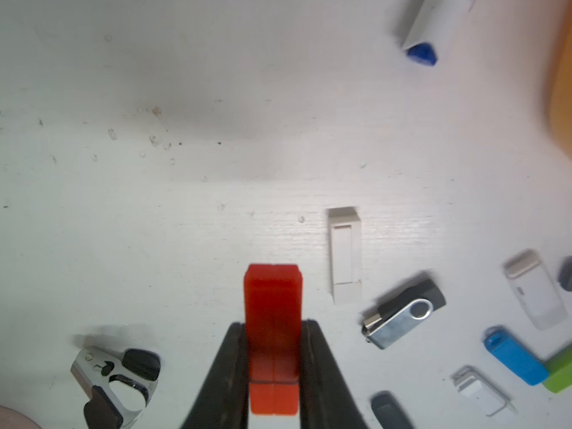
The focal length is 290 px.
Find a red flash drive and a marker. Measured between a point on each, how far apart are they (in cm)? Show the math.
Red flash drive: pixel (274, 296), depth ≈ 8.1 cm
Marker: pixel (444, 5), depth ≈ 11.8 cm
Gap in the image plane ≈ 12.0 cm
Depth gap = 11.8 − 8.1 = 3.7 cm
Distance = √(gap in the image plane² + depth gap²) = √(12.0² + 3.7²) = 12.6 cm
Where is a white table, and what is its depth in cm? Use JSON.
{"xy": [95, 53], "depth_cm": 13.9}
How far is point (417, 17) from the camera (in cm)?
12.7
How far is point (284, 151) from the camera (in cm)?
15.5
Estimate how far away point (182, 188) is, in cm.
16.1
